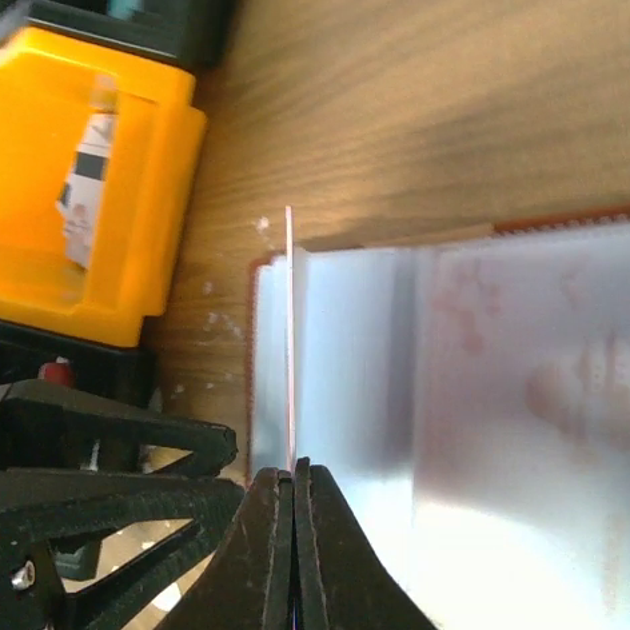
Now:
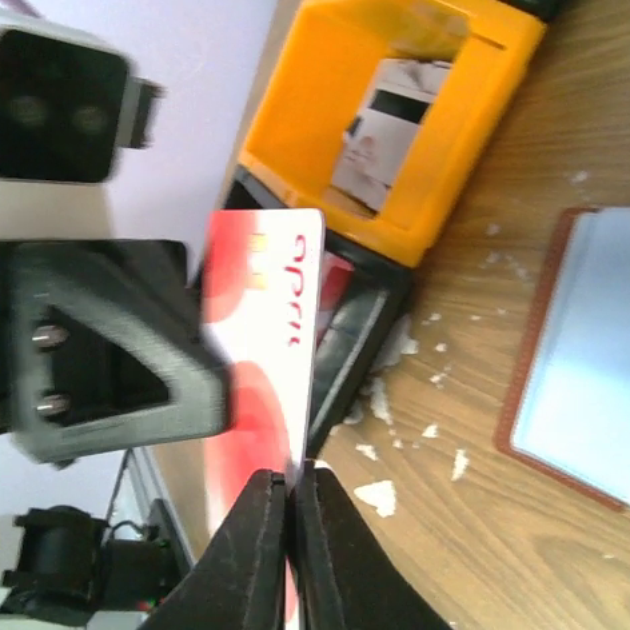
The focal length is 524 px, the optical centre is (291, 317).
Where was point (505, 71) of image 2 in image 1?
[166, 126]
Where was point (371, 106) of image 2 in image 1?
[76, 170]
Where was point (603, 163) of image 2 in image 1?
[277, 208]
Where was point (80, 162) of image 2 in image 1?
moved
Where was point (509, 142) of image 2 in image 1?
[205, 193]
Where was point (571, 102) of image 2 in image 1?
[244, 147]
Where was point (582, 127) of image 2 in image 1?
[255, 172]
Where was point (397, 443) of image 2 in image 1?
hidden
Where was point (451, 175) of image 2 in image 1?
[144, 243]
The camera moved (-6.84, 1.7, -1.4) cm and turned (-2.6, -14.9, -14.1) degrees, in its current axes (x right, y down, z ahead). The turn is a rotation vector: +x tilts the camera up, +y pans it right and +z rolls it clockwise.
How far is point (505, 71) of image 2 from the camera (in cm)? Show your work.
In image 1: (166, 126)
Lens distortion: small
With the camera's turn undone = (166, 126) rotated by (2.6, 14.9, 14.1) degrees = (355, 94)
Disparity in x = 355 - 505 = -150 px
Pixels from centre = 355 - 291 = 64 px
Depth = (focal length * move right - pixels from centre * move ahead) / disparity = (524 * (-6.84) - 64 * (-1.4)) / (-150) = (-3584.16 - (-89.6)) / (-150) = -3494.56 / (-150) = 23.3 cm
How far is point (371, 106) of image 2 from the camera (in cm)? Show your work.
In image 1: (76, 170)
Lens distortion: small
With the camera's turn undone = (76, 170) rotated by (2.6, 14.9, 14.1) degrees = (262, 124)
Disparity in x = 262 - 371 = -109 px
Pixels from centre = 262 - 291 = -29 px
Depth = (focal length * move right - pixels from centre * move ahead) / disparity = (524 * (-6.84) - (-29) * (-1.4)) / (-109) = (-3584.16 - 40.6) / (-109) = -3624.76 / (-109) = 33.3 cm
